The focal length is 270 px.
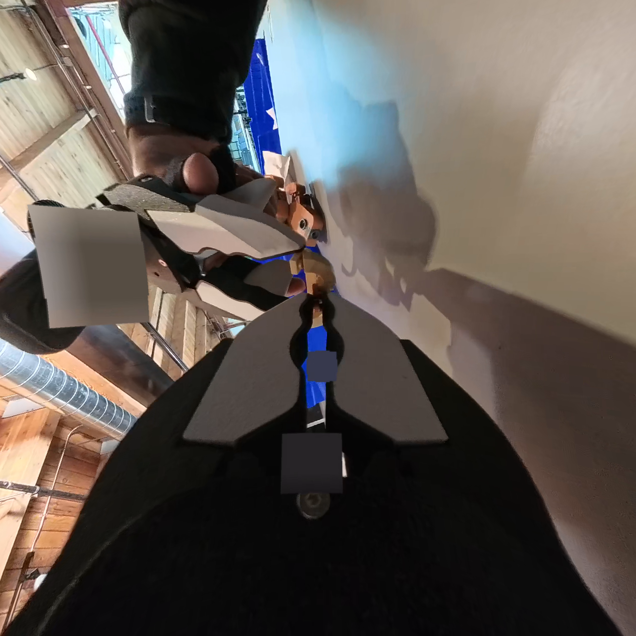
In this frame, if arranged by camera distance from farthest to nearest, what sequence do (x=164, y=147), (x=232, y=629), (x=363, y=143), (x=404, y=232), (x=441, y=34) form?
(x=164, y=147), (x=363, y=143), (x=404, y=232), (x=441, y=34), (x=232, y=629)

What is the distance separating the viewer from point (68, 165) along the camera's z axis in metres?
3.924

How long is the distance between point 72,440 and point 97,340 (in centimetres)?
142.7

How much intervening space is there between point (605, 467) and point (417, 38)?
152 millimetres

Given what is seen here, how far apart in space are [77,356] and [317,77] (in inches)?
127.69

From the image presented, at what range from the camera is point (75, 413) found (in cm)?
219.9

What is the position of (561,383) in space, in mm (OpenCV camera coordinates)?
(70, 19, 76)

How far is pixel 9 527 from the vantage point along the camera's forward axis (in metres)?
1.849

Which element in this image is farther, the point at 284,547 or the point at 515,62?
the point at 515,62

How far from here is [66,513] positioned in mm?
2675

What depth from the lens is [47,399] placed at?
1986 mm

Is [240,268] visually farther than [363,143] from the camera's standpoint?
Yes

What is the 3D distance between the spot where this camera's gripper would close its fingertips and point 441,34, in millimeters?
108

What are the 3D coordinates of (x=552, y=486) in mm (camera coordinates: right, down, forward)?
(76, 55, 87)

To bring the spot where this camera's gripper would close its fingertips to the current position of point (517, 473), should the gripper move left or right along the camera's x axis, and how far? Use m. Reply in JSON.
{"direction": "right", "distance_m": 0.044}

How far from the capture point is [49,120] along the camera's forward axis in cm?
377.2

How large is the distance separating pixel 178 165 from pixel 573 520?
0.719ft

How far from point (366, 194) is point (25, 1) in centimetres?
663.7

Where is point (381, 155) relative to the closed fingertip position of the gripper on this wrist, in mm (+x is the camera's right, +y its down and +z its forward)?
(36, -79, 4)

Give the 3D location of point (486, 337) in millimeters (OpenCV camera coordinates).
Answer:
(64, 7, 101)

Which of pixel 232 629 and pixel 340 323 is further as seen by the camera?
pixel 340 323

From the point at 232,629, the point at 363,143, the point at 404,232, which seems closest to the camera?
the point at 232,629

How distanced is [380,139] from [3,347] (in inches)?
99.44

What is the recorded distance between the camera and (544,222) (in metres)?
0.071

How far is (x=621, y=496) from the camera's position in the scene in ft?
0.221

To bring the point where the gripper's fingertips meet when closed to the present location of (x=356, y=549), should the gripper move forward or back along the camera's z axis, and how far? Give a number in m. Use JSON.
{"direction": "back", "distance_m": 0.100}

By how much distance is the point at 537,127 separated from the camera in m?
0.067
